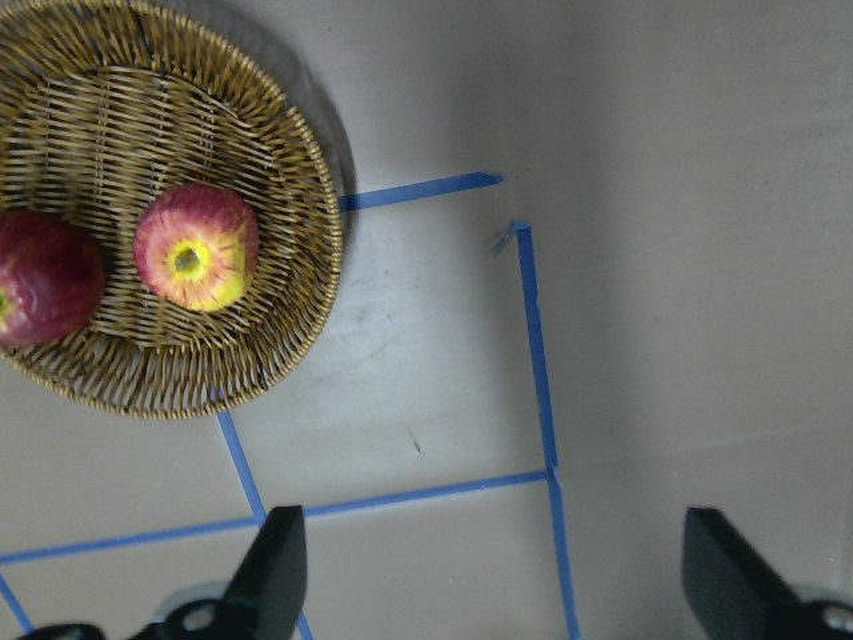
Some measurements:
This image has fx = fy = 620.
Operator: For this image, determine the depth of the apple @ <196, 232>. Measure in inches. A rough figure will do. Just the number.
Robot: 13
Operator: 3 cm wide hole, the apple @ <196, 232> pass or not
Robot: no
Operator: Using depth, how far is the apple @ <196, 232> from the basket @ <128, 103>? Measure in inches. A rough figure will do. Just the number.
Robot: 4
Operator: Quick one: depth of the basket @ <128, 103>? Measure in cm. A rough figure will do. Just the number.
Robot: 36
